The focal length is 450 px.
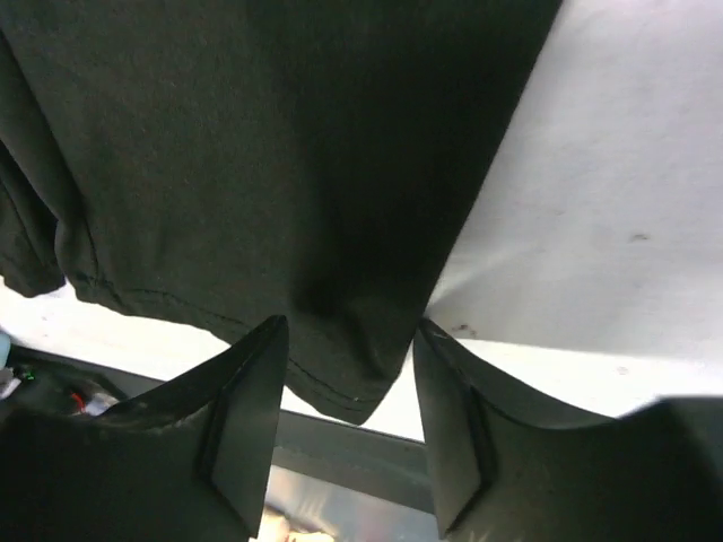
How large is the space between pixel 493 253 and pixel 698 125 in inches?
1.87

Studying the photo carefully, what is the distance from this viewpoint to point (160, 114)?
4.72 inches

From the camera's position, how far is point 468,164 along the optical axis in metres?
0.09

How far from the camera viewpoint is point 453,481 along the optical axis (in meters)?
0.09

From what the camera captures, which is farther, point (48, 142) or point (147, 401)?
point (48, 142)

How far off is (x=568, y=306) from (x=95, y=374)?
16.84 inches

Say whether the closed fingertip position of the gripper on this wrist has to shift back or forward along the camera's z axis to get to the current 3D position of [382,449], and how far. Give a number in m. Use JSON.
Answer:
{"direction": "forward", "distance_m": 0.120}

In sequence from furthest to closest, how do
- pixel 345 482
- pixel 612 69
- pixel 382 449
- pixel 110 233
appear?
pixel 345 482, pixel 382 449, pixel 110 233, pixel 612 69

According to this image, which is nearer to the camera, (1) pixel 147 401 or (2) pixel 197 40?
(1) pixel 147 401

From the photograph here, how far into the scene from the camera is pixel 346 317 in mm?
148

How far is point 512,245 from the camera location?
0.10 m

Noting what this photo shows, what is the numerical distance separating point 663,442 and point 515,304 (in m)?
0.09

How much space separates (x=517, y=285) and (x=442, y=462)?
0.05 metres

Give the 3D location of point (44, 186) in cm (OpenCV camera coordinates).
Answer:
(-11.9, -3.1, 16.6)

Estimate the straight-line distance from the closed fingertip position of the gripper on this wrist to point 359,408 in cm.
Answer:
5.9

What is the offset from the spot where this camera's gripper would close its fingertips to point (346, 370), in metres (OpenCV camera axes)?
(-0.002, 0.020, 0.020)

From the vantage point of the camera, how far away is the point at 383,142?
9.6 centimetres

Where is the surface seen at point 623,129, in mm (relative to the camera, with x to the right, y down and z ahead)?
(45, -24, 74)

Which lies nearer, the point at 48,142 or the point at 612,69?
the point at 612,69

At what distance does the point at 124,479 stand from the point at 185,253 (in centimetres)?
12.5

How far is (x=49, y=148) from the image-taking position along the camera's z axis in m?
0.15

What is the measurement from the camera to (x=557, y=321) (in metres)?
0.12

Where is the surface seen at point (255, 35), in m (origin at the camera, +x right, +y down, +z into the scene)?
(-0.021, -0.048, 0.090)

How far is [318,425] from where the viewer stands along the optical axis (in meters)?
0.28

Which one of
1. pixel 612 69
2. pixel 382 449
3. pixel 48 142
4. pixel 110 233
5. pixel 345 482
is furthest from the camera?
pixel 345 482

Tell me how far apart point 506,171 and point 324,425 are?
224 mm

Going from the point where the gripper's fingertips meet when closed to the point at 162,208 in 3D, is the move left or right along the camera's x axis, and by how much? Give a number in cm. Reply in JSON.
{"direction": "left", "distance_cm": 6.4}
